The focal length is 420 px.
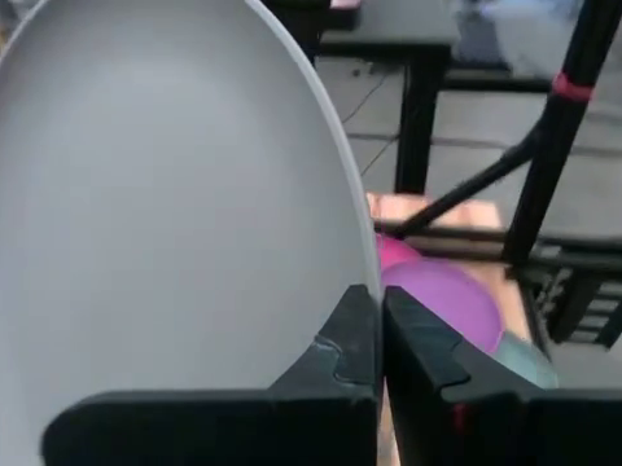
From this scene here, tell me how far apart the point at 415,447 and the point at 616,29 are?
0.56 metres

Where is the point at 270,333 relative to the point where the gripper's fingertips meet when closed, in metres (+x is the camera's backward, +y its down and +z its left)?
(-0.017, 0.009, 0.030)

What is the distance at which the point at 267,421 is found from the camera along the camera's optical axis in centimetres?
3.6

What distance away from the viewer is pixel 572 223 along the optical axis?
212.3 centimetres

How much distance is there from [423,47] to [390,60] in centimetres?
8.7

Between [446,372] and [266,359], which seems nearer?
[446,372]

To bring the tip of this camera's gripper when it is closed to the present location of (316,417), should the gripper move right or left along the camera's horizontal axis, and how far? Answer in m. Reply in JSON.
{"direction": "left", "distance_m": 0.018}

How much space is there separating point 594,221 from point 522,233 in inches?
74.29

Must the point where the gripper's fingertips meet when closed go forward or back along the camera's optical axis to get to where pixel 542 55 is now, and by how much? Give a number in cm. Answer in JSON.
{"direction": "forward", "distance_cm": 105.5}

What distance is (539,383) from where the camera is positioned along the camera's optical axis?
0.53 meters

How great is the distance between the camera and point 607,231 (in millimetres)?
2082

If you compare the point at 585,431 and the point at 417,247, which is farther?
the point at 417,247

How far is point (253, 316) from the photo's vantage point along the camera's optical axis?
0.13 m

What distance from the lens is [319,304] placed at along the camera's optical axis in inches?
4.57

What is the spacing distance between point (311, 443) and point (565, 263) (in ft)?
2.63

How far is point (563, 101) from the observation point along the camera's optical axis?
513mm

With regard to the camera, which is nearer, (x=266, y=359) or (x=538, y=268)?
(x=266, y=359)

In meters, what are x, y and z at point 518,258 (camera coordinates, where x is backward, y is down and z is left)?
(-0.701, 0.044, -0.362)

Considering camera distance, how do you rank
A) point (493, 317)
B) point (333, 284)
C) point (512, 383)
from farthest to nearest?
1. point (493, 317)
2. point (333, 284)
3. point (512, 383)

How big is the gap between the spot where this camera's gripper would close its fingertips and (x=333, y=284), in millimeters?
15

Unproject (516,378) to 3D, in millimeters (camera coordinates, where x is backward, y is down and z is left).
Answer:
(-59, 21, -30)

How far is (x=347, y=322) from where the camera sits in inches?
3.25

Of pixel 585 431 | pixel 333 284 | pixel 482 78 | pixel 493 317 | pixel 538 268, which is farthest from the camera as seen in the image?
pixel 482 78

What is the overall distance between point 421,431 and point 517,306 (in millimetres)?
657

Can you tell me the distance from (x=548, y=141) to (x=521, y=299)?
0.26 meters

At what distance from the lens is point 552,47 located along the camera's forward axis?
121.5cm

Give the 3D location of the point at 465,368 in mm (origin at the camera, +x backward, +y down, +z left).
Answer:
(-63, 21, -24)
